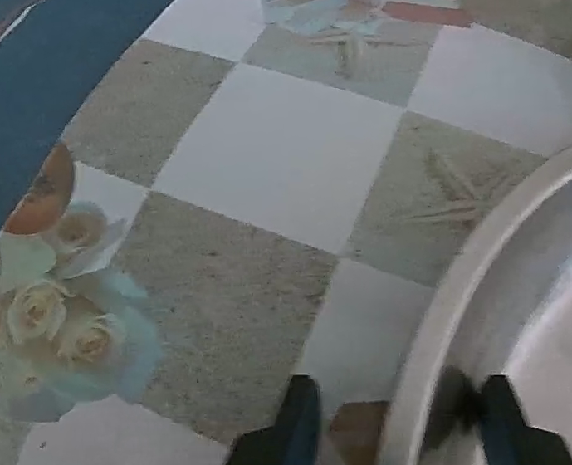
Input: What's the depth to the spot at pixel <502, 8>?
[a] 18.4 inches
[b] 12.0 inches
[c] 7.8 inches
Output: [c]
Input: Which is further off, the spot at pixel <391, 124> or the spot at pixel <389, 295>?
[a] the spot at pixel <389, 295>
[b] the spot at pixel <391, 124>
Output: [b]
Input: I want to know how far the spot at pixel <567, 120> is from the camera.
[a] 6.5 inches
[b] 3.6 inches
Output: [a]
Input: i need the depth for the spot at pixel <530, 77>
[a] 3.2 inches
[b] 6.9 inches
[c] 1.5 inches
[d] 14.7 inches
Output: [b]
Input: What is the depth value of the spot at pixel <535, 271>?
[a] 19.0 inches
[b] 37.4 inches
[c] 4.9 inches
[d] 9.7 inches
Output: [c]
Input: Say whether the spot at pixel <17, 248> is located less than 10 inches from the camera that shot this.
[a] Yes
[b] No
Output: [a]
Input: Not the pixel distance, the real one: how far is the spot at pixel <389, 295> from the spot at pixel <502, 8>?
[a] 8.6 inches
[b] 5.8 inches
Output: [b]
